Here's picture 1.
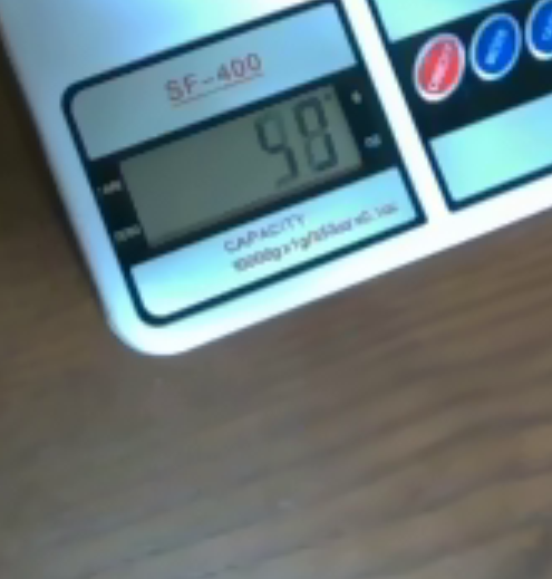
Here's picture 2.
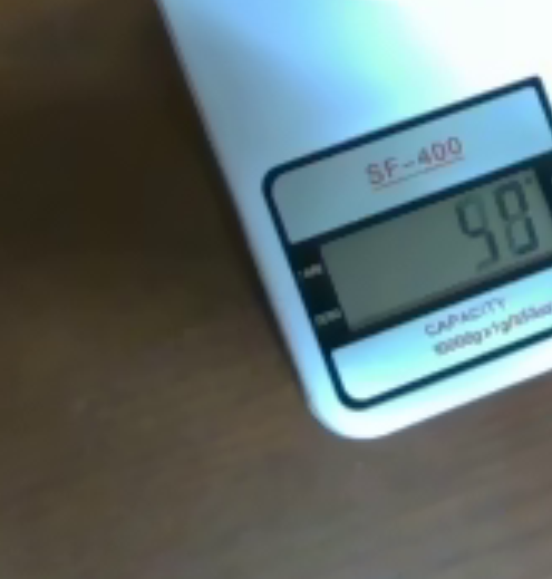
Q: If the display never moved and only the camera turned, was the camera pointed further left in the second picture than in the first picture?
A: yes
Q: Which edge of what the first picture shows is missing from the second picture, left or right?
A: right
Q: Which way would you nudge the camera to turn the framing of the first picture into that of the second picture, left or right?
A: left
